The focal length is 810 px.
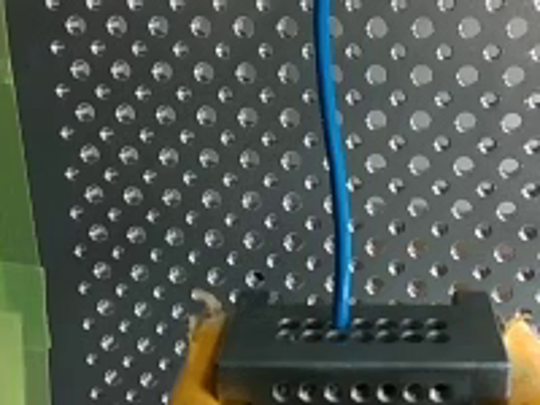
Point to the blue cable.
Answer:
[333, 136]

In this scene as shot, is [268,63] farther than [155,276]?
No

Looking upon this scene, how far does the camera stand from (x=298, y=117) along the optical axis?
0.374 meters

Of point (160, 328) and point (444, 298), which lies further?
point (160, 328)

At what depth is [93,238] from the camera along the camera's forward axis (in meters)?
0.419

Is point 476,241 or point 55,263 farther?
point 55,263

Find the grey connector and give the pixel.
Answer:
(363, 341)

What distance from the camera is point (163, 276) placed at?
414 millimetres

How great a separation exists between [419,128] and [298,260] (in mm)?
87

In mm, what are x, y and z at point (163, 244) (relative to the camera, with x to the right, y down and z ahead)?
(-53, 21, 409)

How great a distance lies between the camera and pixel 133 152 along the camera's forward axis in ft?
1.322

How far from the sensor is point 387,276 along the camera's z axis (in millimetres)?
383

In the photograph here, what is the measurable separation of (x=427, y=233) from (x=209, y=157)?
110 mm

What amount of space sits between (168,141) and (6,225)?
3.97 inches

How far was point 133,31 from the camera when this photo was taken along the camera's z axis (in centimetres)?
38.4

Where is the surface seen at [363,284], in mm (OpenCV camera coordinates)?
(45, 40, 387)

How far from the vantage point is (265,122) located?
379mm

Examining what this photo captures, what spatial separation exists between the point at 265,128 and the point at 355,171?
0.046 metres

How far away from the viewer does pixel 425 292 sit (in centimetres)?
38.1
